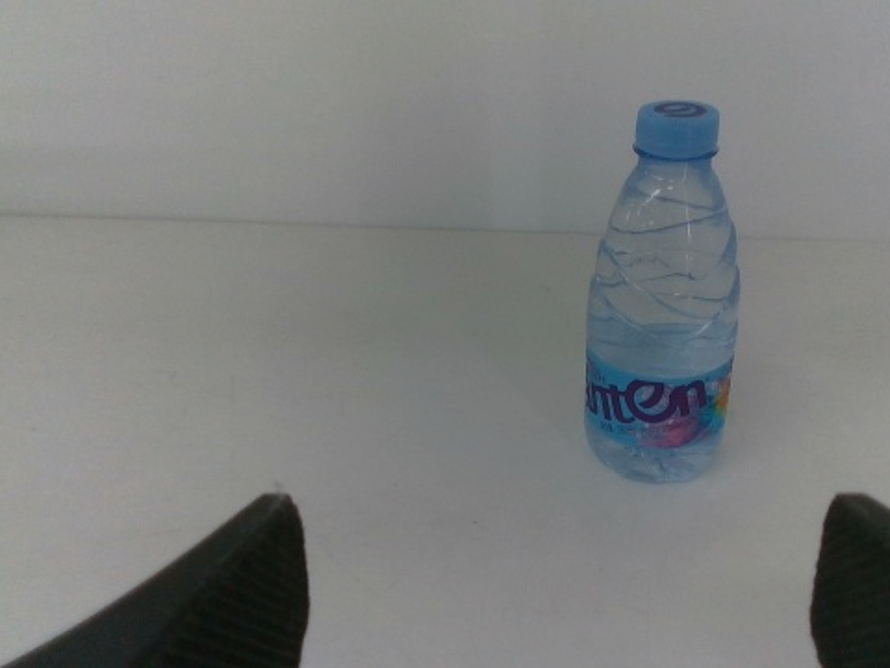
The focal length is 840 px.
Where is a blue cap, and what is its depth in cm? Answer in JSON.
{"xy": [675, 121], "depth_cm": 31.1}
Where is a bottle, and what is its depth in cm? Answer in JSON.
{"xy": [662, 299], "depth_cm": 33.9}
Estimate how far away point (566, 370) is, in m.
0.47
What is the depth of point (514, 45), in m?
0.57
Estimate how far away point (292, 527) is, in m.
0.11
